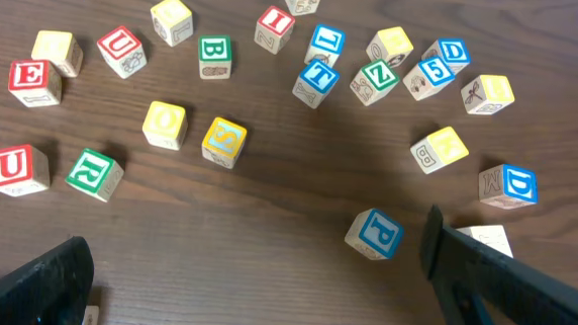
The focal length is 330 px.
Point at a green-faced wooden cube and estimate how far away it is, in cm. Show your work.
Location: (96, 173)
Edges: (76, 163), (115, 186)
Size in pixels = sqrt((115 - 76)**2 + (186 - 163)**2) = 45 px
True size ~ 3.5 cm
Depth = focal length * true size / size in pixels = 330 * 3.5 / 45 = 25.7 cm
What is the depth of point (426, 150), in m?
0.302
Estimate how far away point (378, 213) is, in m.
0.266
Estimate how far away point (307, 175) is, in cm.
30.4
